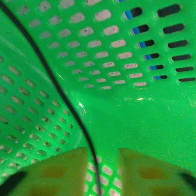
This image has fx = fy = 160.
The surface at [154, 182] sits 57 millimeters from the camera.
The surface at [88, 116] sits 125 millimeters from the camera.
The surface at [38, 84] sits 104 millimeters from the camera.
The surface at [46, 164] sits 69 millimeters from the camera.
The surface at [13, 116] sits 95 millimeters from the camera.
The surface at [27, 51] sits 94 millimeters from the camera.
